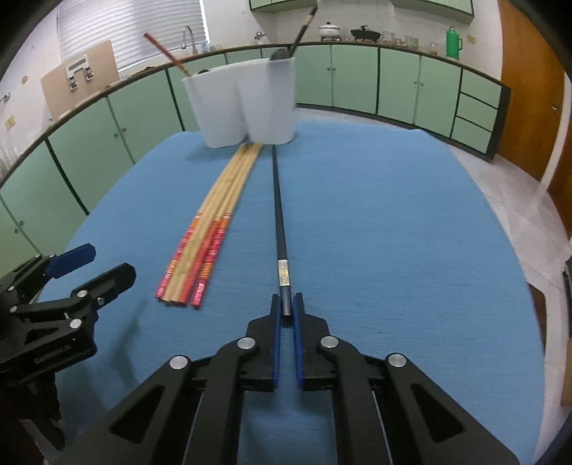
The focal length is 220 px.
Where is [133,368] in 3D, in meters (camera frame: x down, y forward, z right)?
(0.088, 0.106, -0.107)

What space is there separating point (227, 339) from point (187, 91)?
0.306 m

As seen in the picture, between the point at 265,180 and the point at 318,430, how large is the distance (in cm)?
22.4

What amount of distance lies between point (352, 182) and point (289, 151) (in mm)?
102

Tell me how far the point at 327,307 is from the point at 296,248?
0.051m

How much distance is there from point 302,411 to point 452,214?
210 mm

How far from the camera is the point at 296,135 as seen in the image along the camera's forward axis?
304 mm

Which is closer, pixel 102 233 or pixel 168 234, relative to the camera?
pixel 168 234

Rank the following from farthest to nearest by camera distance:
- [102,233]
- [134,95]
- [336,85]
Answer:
[336,85] > [134,95] > [102,233]

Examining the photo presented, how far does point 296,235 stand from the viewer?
0.561ft

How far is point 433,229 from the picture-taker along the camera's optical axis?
6.30 inches

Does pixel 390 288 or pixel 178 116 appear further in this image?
pixel 178 116

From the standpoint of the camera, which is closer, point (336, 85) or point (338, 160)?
point (338, 160)

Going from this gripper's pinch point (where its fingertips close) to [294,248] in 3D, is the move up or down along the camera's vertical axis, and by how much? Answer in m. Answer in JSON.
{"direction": "up", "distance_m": 0.033}

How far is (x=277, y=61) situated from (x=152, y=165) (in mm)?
265

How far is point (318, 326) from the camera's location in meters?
0.090

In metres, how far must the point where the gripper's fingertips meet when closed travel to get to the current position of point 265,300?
0.017

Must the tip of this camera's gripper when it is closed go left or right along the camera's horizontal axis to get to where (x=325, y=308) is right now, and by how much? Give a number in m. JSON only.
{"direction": "right", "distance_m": 0.023}

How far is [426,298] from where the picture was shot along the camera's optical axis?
0.122 meters

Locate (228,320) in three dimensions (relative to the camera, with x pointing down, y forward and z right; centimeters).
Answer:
(4.9, 13.0, -3.7)

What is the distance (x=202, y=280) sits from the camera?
14.8 centimetres

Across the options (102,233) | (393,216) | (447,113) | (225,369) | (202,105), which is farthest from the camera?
(447,113)

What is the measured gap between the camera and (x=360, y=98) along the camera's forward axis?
168.7cm

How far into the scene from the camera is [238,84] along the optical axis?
0.219 meters

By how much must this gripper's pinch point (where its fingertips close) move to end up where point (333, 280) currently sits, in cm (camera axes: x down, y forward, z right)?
(-1.2, 1.2, 3.0)

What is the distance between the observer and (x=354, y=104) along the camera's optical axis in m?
1.765

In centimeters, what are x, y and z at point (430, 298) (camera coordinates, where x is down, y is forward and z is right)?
(3.8, 12.2, 9.8)
